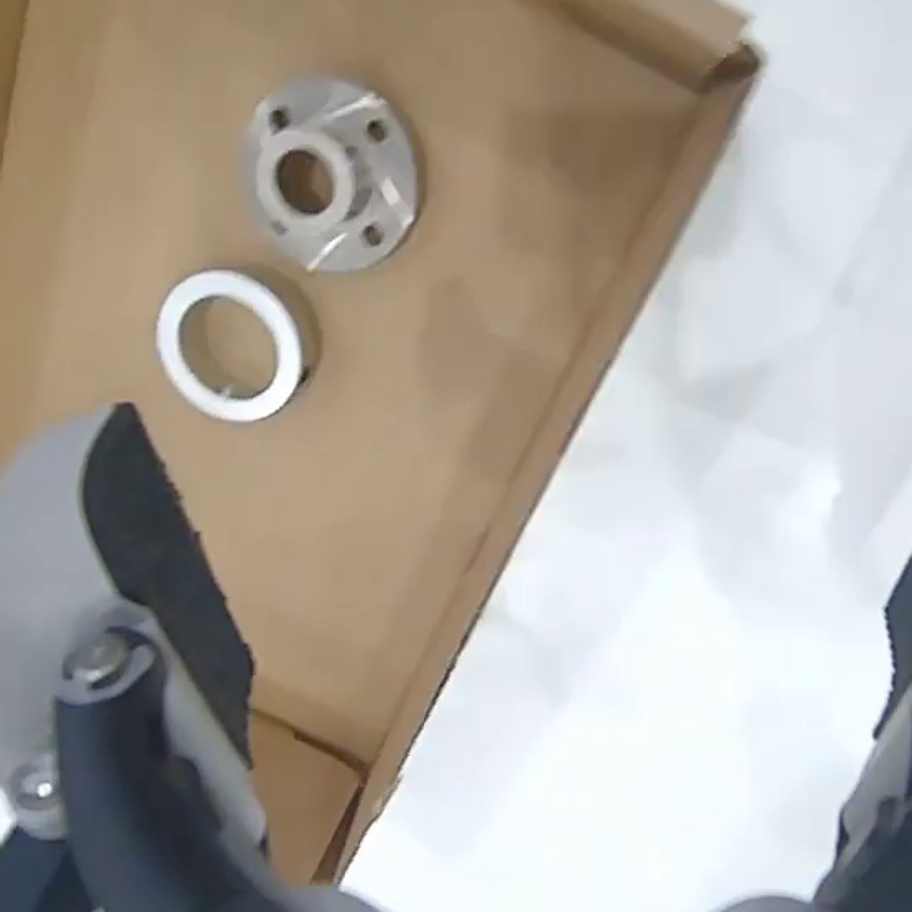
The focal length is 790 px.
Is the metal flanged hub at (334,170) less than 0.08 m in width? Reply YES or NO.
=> YES.
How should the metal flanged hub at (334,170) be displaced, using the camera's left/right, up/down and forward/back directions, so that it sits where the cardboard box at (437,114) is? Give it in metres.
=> right 0.027, up 0.019, forward 0.009
